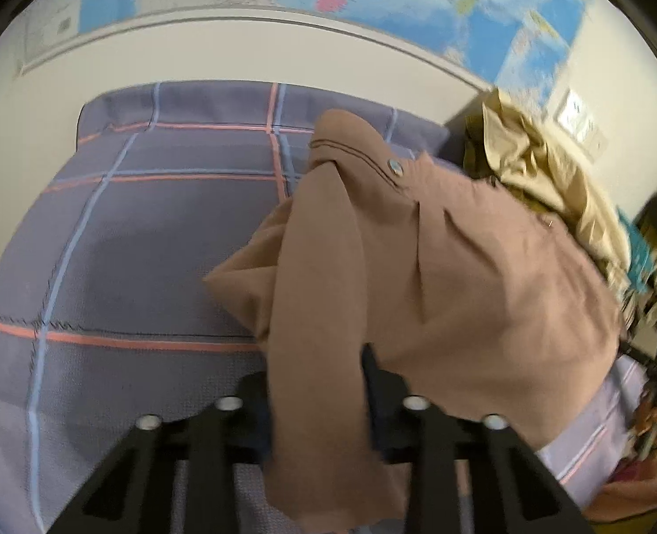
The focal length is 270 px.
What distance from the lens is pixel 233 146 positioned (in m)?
0.24

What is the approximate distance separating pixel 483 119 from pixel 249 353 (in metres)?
0.42

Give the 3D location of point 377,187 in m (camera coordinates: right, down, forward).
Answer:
(0.031, -0.050, 0.164)

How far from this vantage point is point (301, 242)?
0.11 m

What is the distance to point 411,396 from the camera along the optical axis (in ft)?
0.25

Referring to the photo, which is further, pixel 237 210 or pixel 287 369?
pixel 237 210

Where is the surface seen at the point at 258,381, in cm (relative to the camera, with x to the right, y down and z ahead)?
(-2.4, 3.9, 8.5)

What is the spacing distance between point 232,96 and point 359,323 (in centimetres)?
33.2

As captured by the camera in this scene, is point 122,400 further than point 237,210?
No

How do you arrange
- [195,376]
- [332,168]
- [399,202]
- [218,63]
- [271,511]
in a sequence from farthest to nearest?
1. [218,63]
2. [399,202]
3. [332,168]
4. [195,376]
5. [271,511]

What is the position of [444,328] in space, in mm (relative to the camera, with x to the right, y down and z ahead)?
(62, 32, 133)

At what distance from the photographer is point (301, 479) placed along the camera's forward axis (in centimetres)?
6.5

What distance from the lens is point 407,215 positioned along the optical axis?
17.4 cm

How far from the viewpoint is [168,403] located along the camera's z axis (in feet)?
0.31

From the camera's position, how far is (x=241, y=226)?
0.17m

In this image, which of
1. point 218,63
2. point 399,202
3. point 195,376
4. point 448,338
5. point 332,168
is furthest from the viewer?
point 218,63

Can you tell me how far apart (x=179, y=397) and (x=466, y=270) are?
0.17 metres

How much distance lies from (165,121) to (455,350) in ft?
1.30

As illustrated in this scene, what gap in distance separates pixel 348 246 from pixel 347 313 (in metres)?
0.03

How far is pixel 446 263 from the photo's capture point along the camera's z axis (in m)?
0.16

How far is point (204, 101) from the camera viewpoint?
0.913 feet

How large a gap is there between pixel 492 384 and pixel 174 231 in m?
0.21

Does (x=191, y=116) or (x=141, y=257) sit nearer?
(x=141, y=257)
